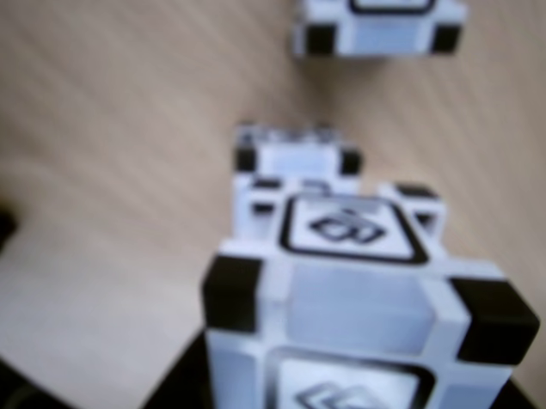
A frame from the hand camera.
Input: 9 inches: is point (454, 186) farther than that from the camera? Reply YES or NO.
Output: NO
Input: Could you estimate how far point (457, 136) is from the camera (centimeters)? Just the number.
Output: 14.1
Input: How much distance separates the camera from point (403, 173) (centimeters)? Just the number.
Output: 15.3
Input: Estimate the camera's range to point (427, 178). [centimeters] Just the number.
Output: 15.3
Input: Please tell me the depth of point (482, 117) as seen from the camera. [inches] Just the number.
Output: 5.3
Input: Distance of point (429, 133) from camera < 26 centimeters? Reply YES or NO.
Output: YES
